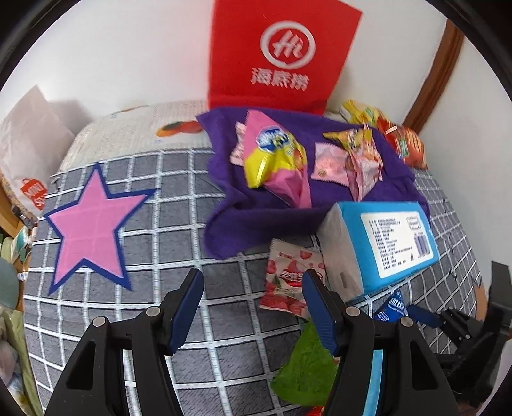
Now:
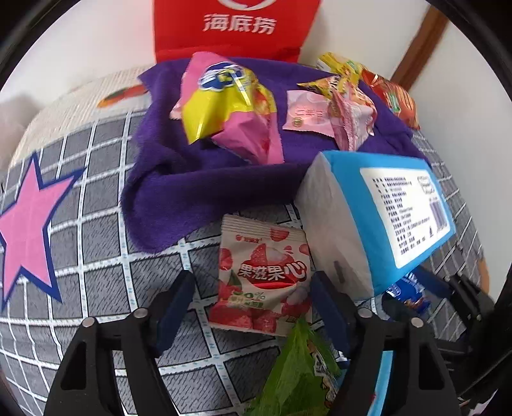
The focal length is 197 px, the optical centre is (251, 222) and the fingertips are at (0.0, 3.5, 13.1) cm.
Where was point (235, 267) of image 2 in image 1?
[278, 272]
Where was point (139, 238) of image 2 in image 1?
[210, 249]
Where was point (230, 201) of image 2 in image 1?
[274, 229]
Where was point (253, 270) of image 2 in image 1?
[289, 274]
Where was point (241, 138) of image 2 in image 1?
[285, 188]
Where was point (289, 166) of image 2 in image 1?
[315, 210]
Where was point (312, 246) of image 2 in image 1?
[327, 264]
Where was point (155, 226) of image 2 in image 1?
[224, 242]
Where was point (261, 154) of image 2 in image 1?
[296, 199]
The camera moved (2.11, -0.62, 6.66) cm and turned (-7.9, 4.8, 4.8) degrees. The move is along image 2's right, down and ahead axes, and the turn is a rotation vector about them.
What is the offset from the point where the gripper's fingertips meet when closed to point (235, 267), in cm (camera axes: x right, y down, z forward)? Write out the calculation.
In image 1: (278, 272)
Lens distortion: small
With the camera's turn undone = (278, 272) rotated by (7.9, -4.8, -4.8) degrees = (264, 242)
Disparity in x = 264 - 235 = 29 px
Pixels from centre = 264 - 251 = 13 px
Depth = (focal length × move right - pixels from centre × move ahead) / disparity = (197 × 2.11 - 13 × 6.66) / 29 = (415.67 - 86.58) / 29 = 329.09 / 29 = 11.3 cm
Right of the camera = (x - centre x) × depth / focal length = (235 - 251) × 11.3 / 197 = -0.9 cm
Down from the camera = (y - centre y) × depth / focal length = (267 - 222) × 11.3 / 197 = 2.6 cm
Offset = (right, down, depth) - fingertips = (-0.9, 2.6, 11.3) - (0.0, 3.5, 13.1) = (-0.9, -0.9, -1.8) cm
Between the fingers? maybe
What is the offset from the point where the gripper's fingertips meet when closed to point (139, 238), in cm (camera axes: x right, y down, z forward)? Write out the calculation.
In image 1: (210, 249)
Lens distortion: too large to triangulate
Estimated depth ≈ 11.1 cm
Right of the camera ≈ -7.2 cm
Down from the camera ≈ 1.0 cm
Offset = (right, down, depth) - fingertips = (-7.2, 1.0, 11.1) - (0.0, 3.5, 13.1) = (-7.2, -2.5, -2.0) cm
Between the fingers? no
